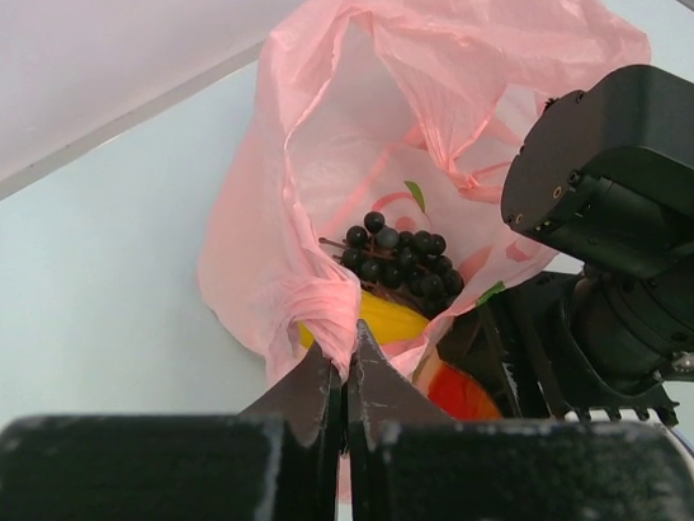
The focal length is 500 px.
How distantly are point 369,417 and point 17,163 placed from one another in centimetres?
53.9

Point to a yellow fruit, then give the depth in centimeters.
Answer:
[387,319], 38.0 centimeters

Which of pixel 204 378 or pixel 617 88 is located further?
pixel 204 378

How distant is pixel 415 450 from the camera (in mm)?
32

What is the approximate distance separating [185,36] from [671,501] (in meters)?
0.574

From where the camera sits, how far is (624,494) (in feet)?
0.098

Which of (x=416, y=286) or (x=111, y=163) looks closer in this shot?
(x=416, y=286)

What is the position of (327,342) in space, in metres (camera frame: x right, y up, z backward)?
(-0.005, -0.020, -0.120)

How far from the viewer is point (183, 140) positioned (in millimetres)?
490

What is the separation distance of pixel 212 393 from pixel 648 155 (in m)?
0.335

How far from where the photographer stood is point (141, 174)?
473 millimetres

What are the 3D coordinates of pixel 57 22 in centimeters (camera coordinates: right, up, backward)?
(-24.8, 20.4, -42.2)

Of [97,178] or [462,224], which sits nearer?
[462,224]

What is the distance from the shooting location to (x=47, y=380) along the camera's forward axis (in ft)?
1.264

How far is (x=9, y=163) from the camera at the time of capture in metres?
0.482

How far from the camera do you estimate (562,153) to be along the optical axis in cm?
17.2

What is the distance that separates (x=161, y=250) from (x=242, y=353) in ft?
0.403

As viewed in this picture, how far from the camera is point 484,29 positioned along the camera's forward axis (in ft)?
0.931
